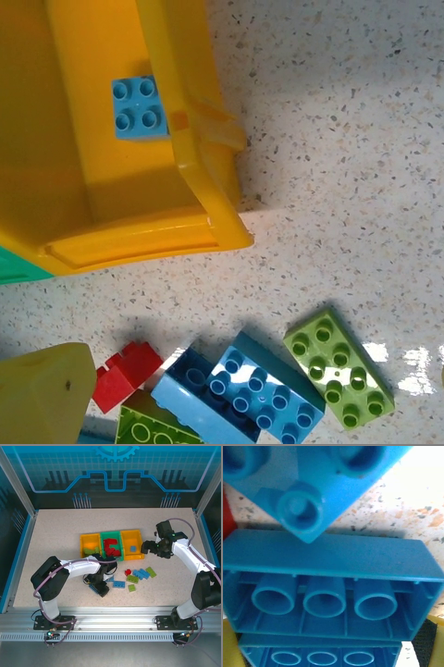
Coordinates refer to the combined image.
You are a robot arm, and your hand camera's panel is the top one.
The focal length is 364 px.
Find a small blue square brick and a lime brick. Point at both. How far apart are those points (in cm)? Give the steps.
Small blue square brick: pixel (140, 106), depth ≈ 19.3 cm
Lime brick: pixel (339, 367), depth ≈ 19.3 cm
Difference across the image ≈ 17.6 cm
Depth difference = 19.3 - 19.3 = 0.0 cm
Straight-line distance = √(difference across the image² + depth difference²) = √(17.6² + 0.0²) = 17.6 cm
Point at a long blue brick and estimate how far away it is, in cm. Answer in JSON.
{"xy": [261, 388], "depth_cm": 19.7}
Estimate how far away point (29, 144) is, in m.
0.192
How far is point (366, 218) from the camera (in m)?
0.193
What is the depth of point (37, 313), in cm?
26.1
